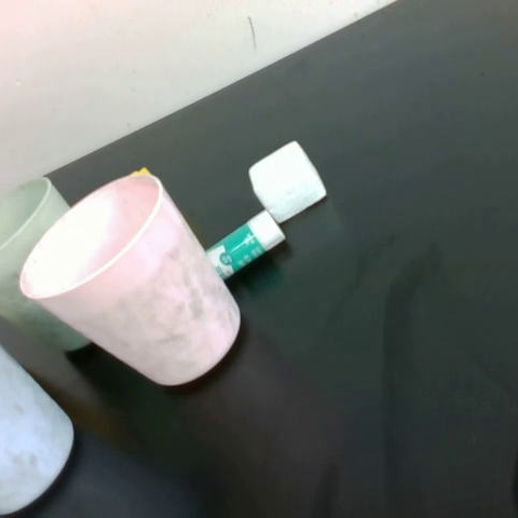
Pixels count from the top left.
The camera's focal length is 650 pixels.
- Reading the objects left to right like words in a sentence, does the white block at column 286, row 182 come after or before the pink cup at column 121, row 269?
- after
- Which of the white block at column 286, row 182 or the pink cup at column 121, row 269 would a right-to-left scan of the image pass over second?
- the pink cup
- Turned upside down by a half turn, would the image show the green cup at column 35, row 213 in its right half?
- yes
